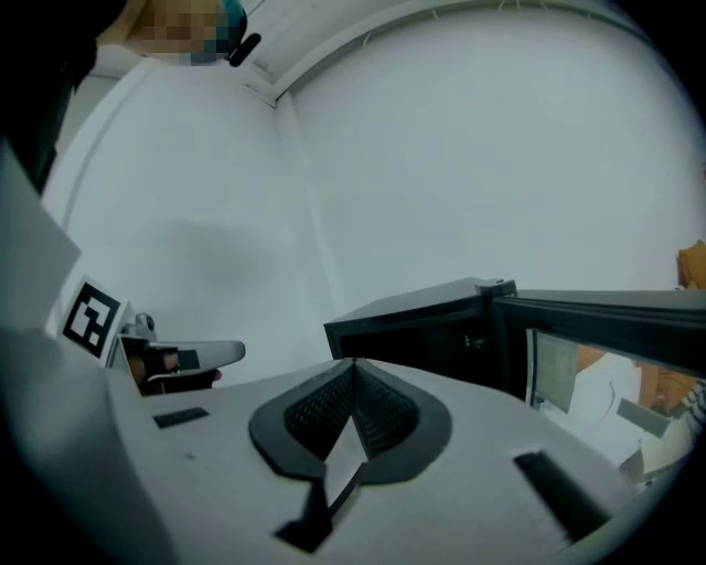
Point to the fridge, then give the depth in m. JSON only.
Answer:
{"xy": [425, 327], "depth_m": 0.313}

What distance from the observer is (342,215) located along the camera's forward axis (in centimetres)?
75.1

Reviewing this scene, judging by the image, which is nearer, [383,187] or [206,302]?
[206,302]

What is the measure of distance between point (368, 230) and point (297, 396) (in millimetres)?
701

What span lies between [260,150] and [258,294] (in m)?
0.864

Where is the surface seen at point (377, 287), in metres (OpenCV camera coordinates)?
(0.099, 0.030, 0.707)

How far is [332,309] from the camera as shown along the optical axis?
30.99 inches

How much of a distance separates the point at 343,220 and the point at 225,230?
0.504 m

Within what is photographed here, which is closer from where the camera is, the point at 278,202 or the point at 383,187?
the point at 383,187

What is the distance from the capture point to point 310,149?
2.685 ft

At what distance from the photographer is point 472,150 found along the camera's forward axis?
0.487m

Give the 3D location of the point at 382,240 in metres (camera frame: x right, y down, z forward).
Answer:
(0.116, -0.170, 0.685)

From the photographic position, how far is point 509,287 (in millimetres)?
204

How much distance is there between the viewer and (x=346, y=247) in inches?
29.58

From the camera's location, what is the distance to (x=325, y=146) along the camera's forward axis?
2.546 ft

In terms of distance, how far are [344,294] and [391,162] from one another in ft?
2.074

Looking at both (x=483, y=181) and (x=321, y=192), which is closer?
(x=483, y=181)

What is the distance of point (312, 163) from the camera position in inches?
32.02
